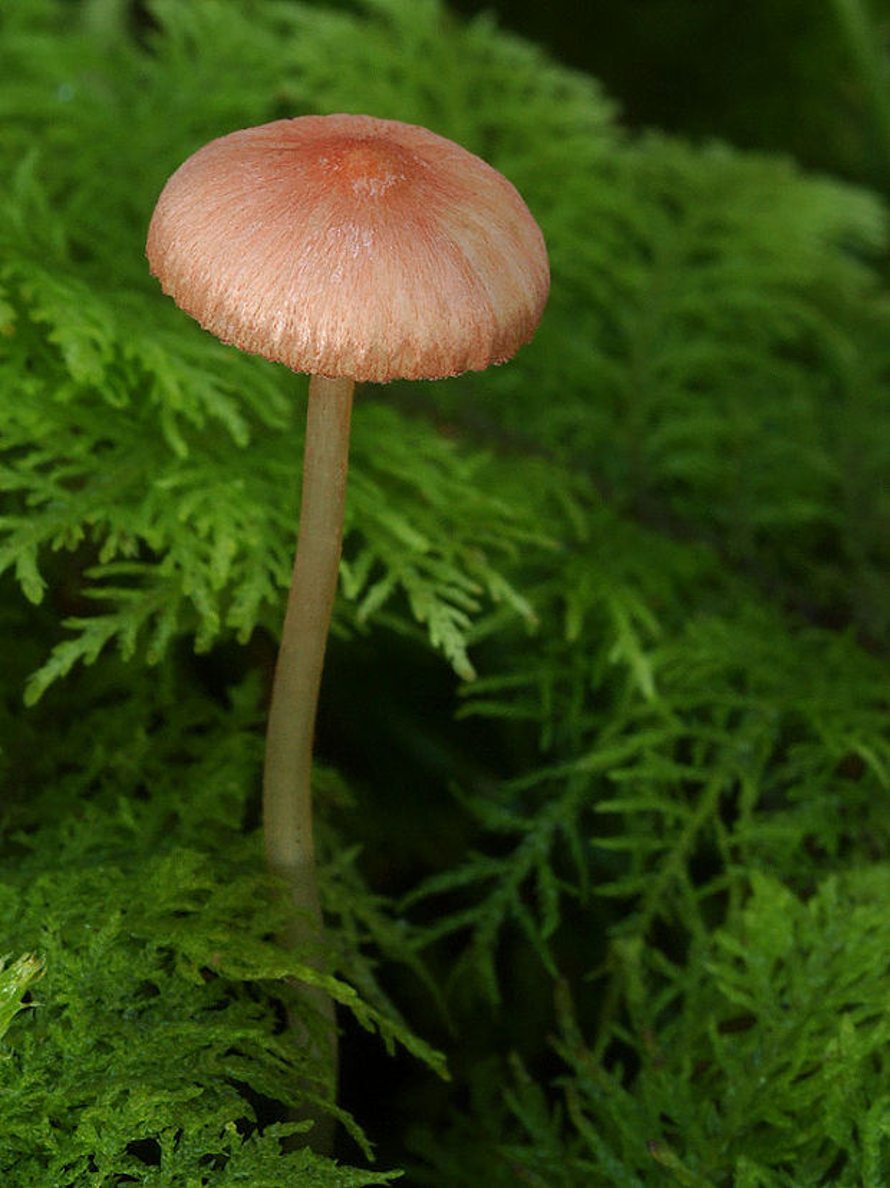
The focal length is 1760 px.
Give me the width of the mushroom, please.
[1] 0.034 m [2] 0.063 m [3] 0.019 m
3
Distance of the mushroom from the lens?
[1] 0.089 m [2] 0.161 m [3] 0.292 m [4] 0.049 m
1
